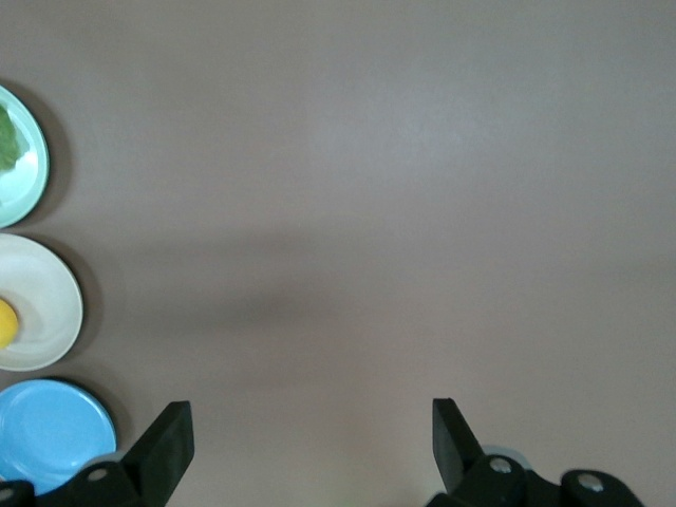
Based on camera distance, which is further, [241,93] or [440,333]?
[440,333]

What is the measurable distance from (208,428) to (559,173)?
0.622 metres

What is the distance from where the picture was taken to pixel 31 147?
0.541 meters

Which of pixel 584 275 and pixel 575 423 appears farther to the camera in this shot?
pixel 575 423

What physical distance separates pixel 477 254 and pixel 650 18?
358mm

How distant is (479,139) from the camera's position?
1.761 ft

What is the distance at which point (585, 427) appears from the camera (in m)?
0.609

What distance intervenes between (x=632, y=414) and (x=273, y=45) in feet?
2.401

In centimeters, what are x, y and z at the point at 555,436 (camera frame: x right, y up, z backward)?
(32.4, -27.5, -61.2)

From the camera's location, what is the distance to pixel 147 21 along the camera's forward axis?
0.515 metres

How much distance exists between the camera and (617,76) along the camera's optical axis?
0.520 m

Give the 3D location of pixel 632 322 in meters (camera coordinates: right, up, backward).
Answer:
(0.417, -0.097, -0.579)

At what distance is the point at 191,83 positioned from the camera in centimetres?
52.8

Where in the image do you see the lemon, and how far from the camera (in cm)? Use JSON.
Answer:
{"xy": [5, 322], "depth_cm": 54.4}

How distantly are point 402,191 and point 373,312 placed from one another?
17.3 cm

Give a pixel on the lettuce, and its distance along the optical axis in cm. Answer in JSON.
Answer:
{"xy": [8, 143], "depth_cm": 53.8}

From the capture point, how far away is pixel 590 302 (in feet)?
1.886

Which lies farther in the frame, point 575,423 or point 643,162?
point 575,423

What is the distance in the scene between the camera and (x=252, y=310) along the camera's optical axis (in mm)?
582
